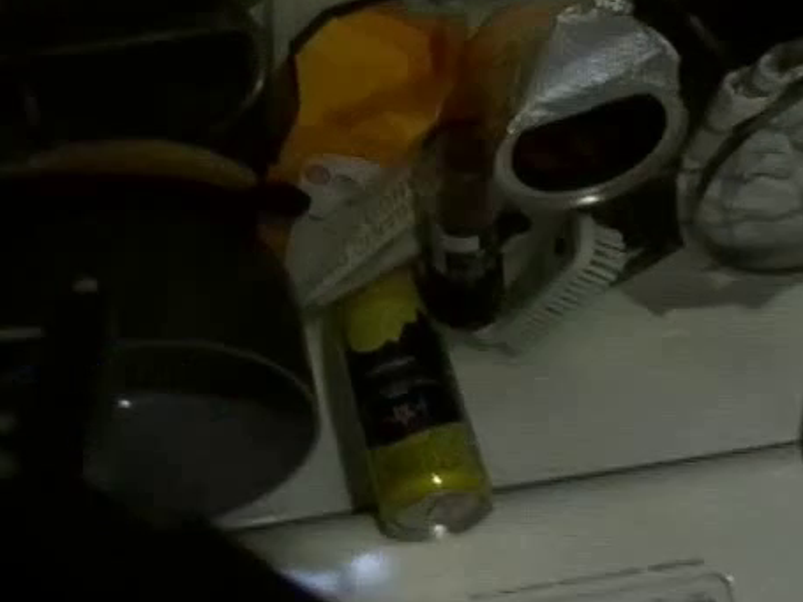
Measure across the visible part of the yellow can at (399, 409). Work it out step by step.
True span ≈ 5.4 cm
Edge pixels: (360, 423), (457, 391)
Span in pixels = √((457 − 360)² + (423 − 391)²) = 102 px
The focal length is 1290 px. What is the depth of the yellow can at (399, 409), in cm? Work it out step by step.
Distance from the camera = focal length × true span ÷ span in pixels = 1290 × 5.4 ÷ 102 = 68.3 cm
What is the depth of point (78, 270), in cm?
52.5
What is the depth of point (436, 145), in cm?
59.3
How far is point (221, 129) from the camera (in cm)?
56.9
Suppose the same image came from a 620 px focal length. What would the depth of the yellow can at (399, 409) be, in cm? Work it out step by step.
Distance from the camera = focal length × true span ÷ span in pixels = 620 × 5.4 ÷ 102 = 32.8 cm
